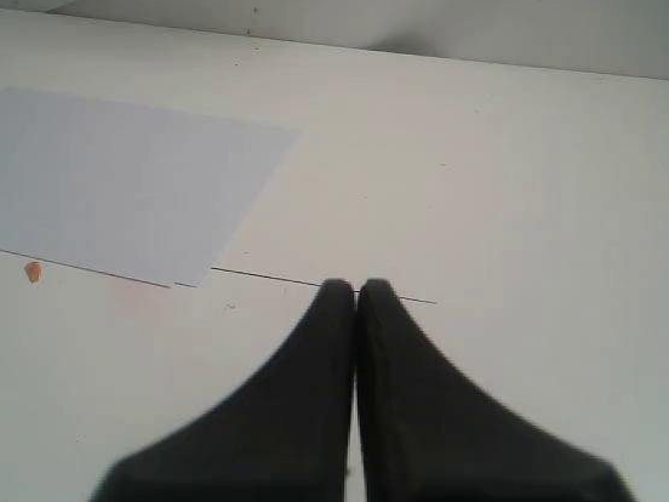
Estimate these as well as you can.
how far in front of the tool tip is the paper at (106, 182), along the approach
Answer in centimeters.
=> 33.8
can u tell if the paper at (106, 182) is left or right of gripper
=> left
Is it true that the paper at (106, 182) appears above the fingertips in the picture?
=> yes
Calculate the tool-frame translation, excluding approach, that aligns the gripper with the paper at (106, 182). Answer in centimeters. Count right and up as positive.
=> -18.4, -8.5
